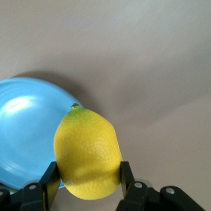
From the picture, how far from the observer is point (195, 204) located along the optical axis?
0.094 metres

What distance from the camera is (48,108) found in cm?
26.1

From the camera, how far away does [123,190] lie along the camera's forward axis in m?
0.134

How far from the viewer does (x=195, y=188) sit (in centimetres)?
32.5

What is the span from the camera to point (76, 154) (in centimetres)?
13.7

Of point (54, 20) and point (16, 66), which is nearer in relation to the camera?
point (54, 20)

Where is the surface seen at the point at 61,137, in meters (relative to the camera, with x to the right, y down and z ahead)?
(-0.038, 0.028, 0.146)

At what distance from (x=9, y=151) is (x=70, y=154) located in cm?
20.5

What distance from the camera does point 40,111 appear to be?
0.263m

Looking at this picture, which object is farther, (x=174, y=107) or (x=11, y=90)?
(x=174, y=107)

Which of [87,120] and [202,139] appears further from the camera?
[202,139]

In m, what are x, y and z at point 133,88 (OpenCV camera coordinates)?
(0.042, -0.025, 0.257)

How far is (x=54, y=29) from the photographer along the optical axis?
22.9 centimetres

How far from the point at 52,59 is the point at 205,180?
343 millimetres

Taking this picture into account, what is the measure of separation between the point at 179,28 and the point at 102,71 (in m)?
0.118

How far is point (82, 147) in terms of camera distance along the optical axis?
0.453 ft

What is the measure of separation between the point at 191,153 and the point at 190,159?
1.4 centimetres

